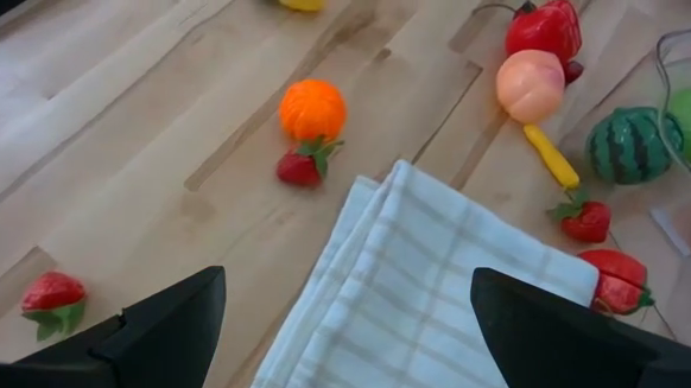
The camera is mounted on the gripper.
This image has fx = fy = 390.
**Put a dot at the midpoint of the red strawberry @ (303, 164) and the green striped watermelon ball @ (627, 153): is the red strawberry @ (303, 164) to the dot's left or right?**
left

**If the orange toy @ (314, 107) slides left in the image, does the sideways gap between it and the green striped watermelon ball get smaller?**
no

